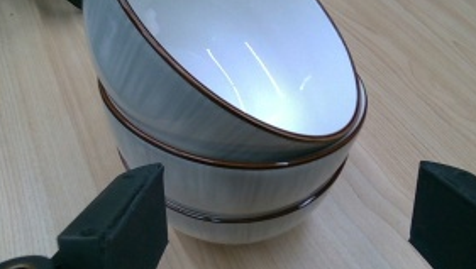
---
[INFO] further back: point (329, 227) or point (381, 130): Point (381, 130)
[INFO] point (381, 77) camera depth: 303 mm
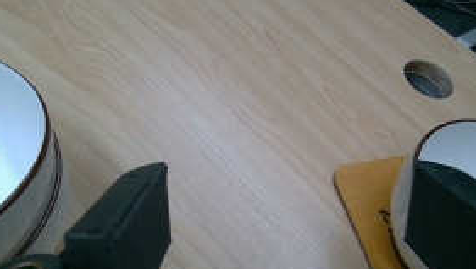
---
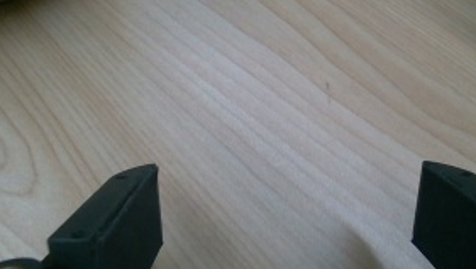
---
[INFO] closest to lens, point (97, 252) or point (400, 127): Point (97, 252)
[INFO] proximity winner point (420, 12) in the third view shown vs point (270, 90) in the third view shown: Point (270, 90) in the third view shown
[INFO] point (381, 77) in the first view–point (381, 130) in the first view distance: 60 mm
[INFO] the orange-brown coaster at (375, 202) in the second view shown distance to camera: 244 mm
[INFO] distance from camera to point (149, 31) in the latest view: 153 mm
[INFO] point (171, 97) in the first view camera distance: 111 mm
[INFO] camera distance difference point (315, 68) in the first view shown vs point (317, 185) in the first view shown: 38 mm
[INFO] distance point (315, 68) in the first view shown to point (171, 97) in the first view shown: 98 mm
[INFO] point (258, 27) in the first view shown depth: 193 mm
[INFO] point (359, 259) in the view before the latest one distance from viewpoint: 221 mm
